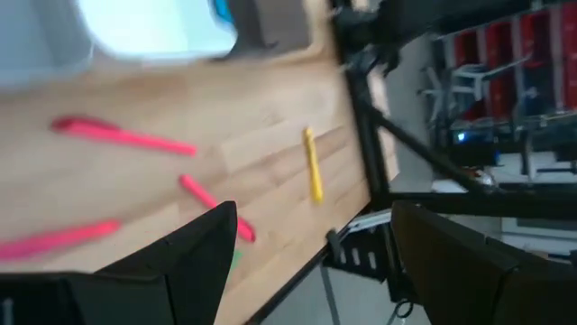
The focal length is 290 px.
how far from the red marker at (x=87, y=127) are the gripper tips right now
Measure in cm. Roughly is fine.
26 cm
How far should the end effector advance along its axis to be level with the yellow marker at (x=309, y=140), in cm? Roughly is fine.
40 cm
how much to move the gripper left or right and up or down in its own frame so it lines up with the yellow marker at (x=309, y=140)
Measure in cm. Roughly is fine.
2 cm to the right and 8 cm down
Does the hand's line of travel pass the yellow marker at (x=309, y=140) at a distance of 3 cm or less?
No
